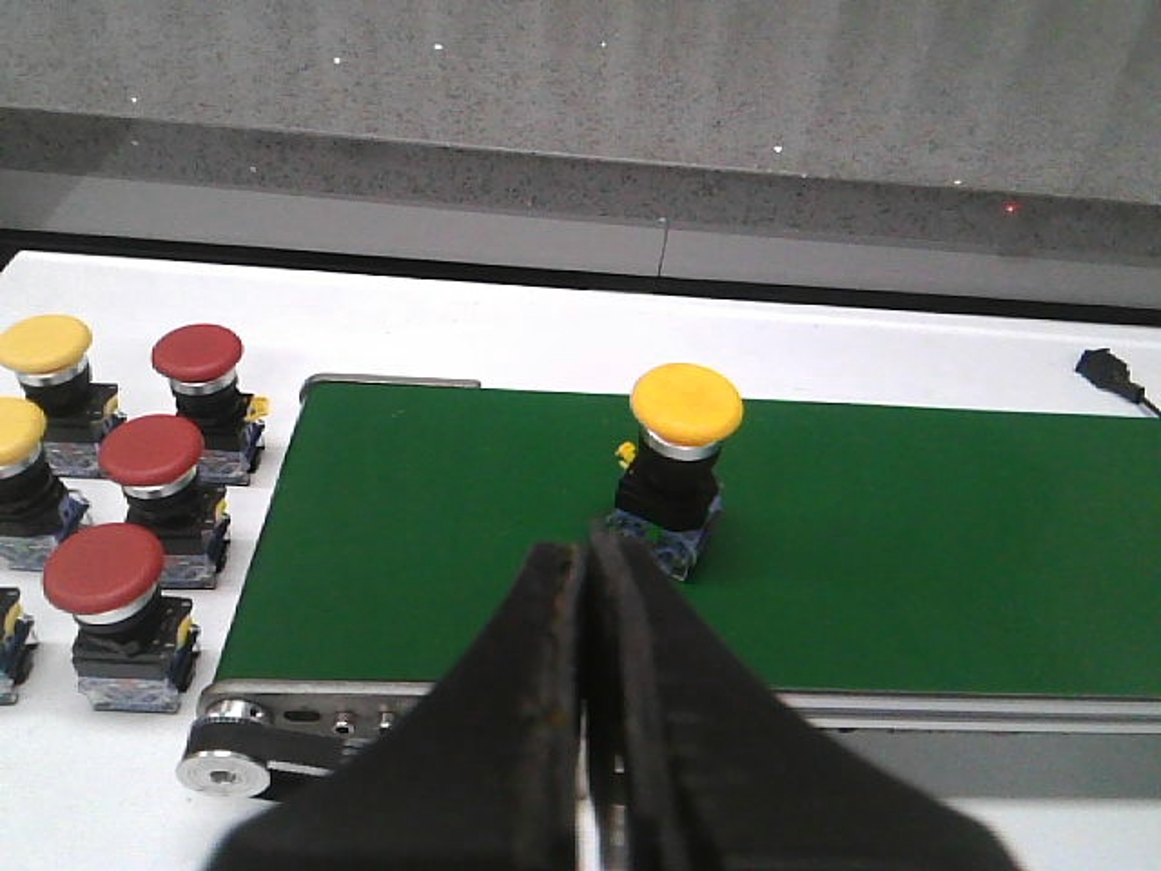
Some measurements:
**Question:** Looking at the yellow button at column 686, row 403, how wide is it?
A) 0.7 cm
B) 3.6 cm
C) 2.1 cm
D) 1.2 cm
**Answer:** B

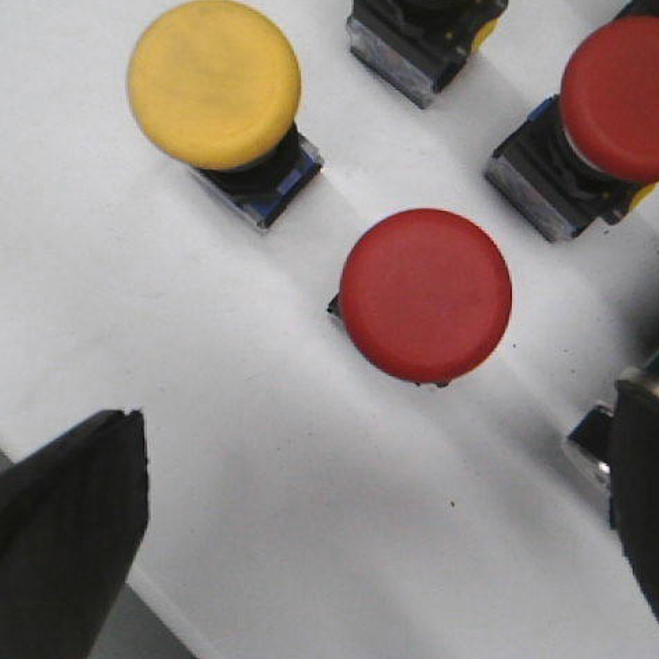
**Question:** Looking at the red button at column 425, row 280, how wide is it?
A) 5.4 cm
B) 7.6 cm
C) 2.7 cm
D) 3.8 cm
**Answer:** D

